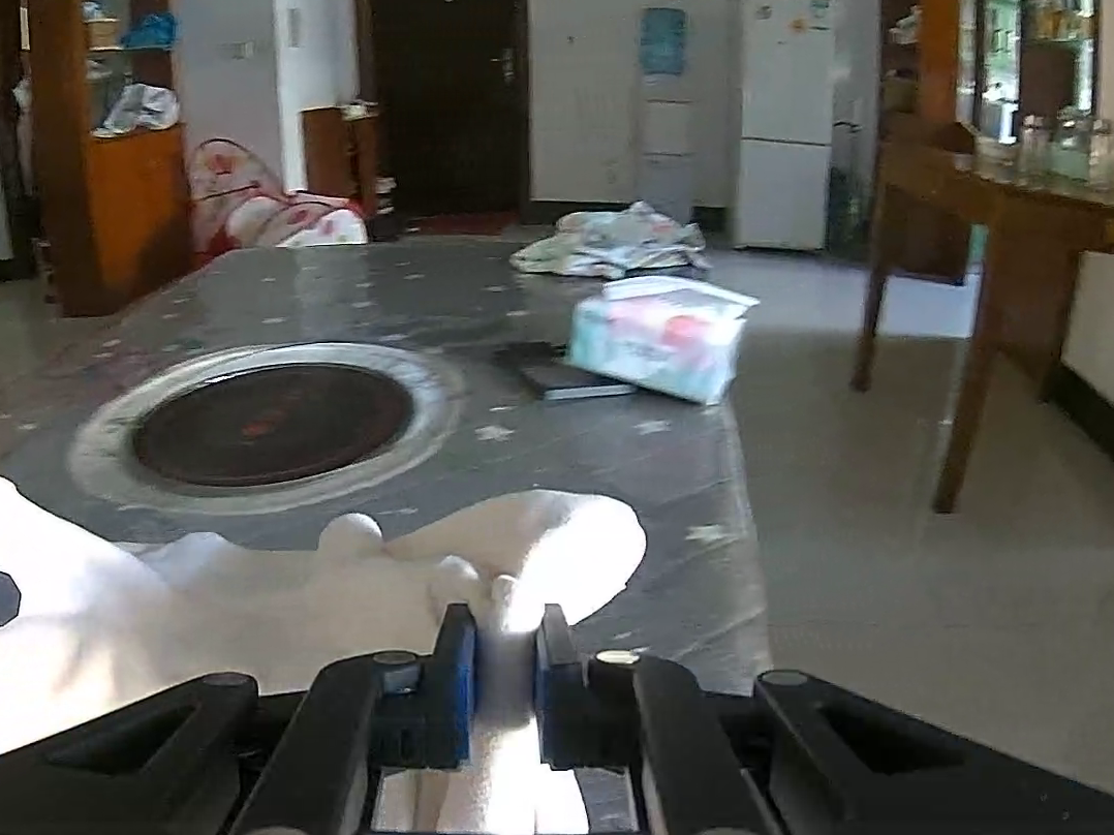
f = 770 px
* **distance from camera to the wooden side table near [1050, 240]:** 127.7 cm
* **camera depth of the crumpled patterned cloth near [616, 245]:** 94.6 cm
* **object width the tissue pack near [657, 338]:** 8.7 cm
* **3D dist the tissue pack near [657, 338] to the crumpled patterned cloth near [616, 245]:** 42.3 cm
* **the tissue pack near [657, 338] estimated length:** 12.6 cm
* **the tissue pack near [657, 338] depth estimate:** 56.0 cm
